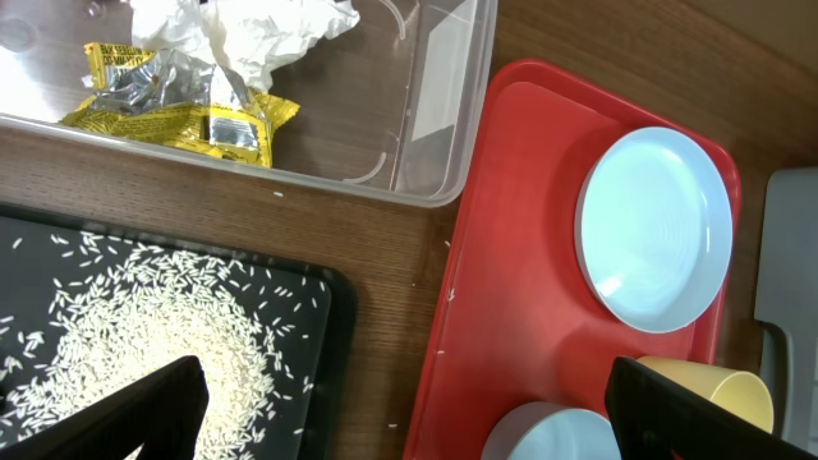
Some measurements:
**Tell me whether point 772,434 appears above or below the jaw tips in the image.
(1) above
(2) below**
(2)

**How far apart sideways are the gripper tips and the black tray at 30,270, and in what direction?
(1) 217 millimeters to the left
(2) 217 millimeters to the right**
(1)

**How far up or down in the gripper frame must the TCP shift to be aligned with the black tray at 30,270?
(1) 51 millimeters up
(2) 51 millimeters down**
(2)

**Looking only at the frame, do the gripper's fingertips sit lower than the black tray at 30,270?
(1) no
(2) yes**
(2)

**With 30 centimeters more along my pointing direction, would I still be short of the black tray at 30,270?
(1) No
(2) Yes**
(1)

